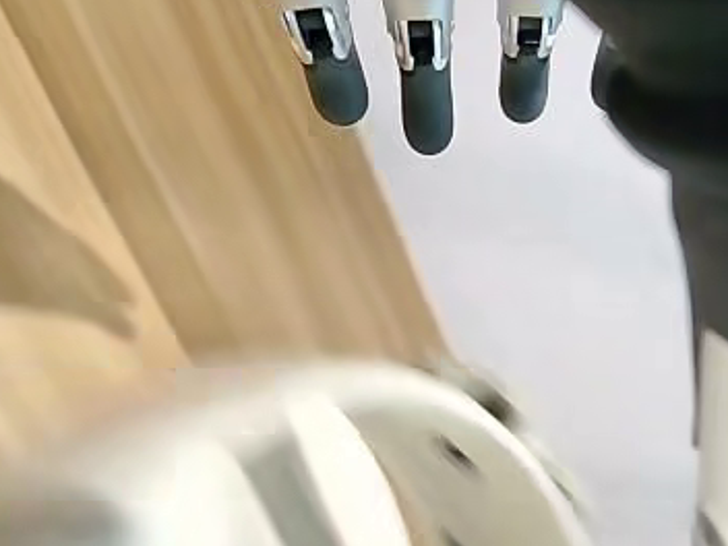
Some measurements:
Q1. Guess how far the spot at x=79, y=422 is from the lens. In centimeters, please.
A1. Approx. 14.3 centimeters

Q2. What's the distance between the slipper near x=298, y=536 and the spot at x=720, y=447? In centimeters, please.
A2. Approx. 10.0 centimeters

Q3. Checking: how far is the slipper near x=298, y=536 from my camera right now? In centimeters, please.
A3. Approx. 14.4 centimeters

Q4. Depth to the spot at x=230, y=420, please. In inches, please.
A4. Approx. 5.6 inches

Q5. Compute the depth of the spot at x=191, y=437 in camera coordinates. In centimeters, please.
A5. Approx. 13.8 centimeters

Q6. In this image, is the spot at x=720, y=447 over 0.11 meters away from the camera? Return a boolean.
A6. False

